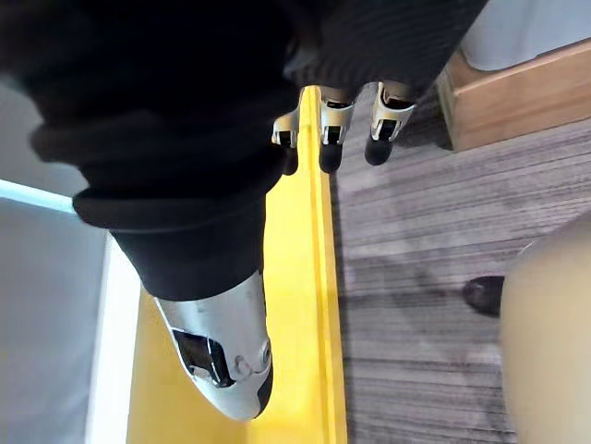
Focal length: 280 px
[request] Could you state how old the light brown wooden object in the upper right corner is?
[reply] The age of the wooden object cannot be determined from this photograph.
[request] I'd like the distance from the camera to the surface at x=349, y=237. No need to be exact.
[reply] Maybe 25 inches.
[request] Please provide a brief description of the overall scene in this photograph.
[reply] A robotic hand with a black covering and silver, dark-tipped fingers extends into the view from the top. Beneath it are a bright yellow surface and a grey, streaked floor. A light brown wooden object is at the upper right, and a blurred beige shape is at the right edge.
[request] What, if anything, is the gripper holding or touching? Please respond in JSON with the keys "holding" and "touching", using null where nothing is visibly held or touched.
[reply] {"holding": null, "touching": null}
